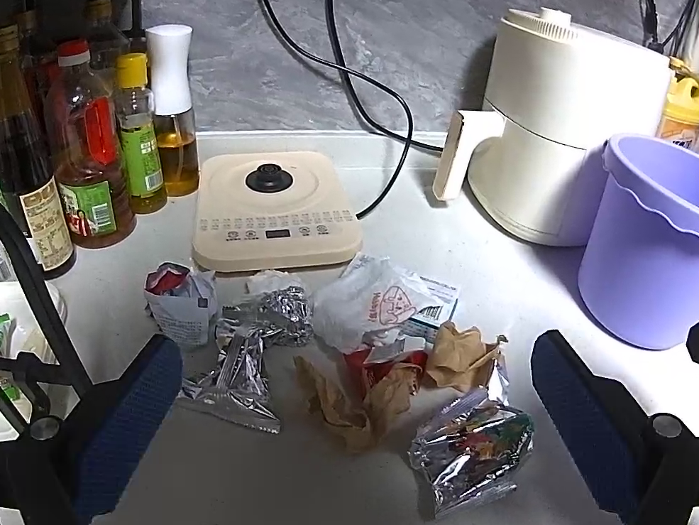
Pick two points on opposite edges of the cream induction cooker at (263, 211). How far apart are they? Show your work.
Actual span ≈ 16.7 cm
Opposite edges: (197, 215), (350, 207)
Apparent span = √((350 - 197)² + (215 - 207)²) = 153 px
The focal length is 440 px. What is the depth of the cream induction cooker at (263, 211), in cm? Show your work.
Distance from the camera = focal length · actual span / apparent span = 440 · 16.7 / 153 = 48.0 cm
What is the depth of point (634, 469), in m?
0.06
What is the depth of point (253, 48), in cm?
52.1
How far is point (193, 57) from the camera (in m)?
0.51
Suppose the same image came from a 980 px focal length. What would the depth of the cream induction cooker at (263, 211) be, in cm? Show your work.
Distance from the camera = focal length · actual span / apparent span = 980 · 16.7 / 153 = 107.0 cm
